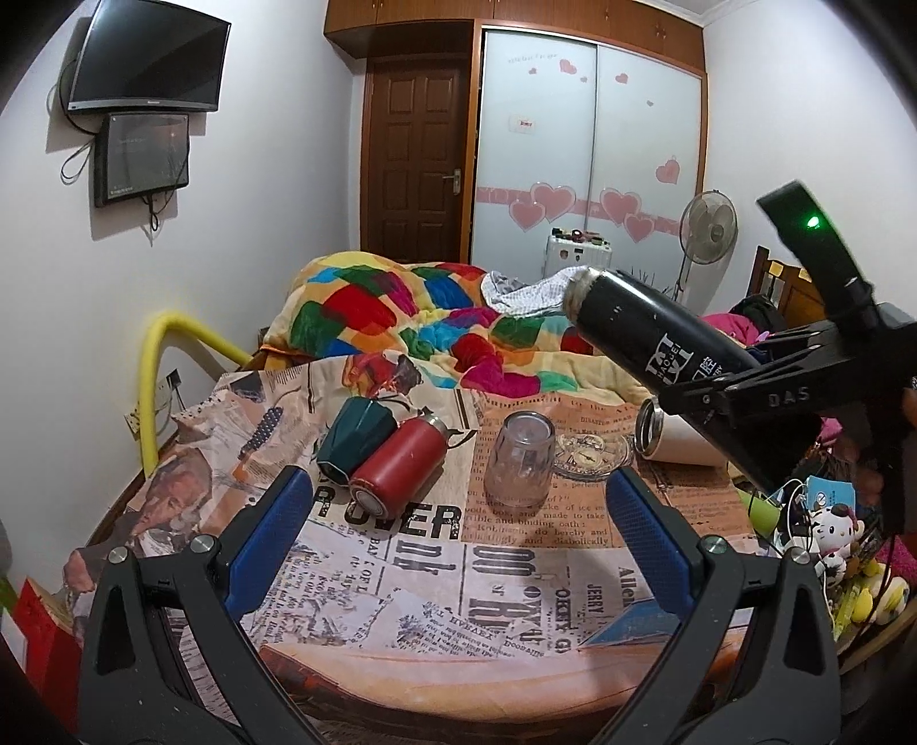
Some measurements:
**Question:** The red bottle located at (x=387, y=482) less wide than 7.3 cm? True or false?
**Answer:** True

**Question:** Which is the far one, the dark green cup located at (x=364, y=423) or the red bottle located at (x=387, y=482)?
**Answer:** The dark green cup is more distant.

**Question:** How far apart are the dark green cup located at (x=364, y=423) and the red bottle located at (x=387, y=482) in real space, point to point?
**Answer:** The distance is about 3.2 in.

